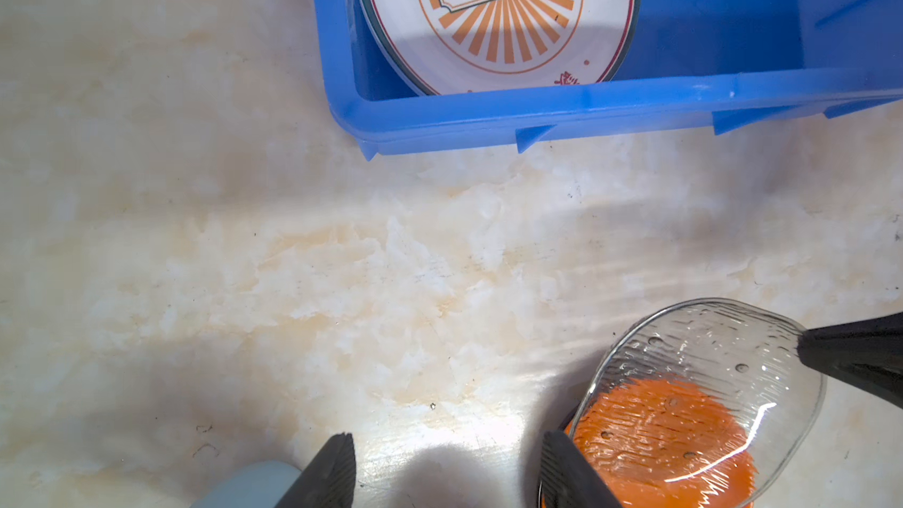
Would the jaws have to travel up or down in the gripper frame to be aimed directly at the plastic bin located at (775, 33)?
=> up
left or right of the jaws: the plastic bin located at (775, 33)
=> right
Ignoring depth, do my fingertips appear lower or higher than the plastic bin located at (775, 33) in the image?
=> lower
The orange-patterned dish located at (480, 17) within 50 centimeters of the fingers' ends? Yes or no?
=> yes
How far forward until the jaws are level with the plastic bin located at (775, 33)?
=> approximately 255 millimeters
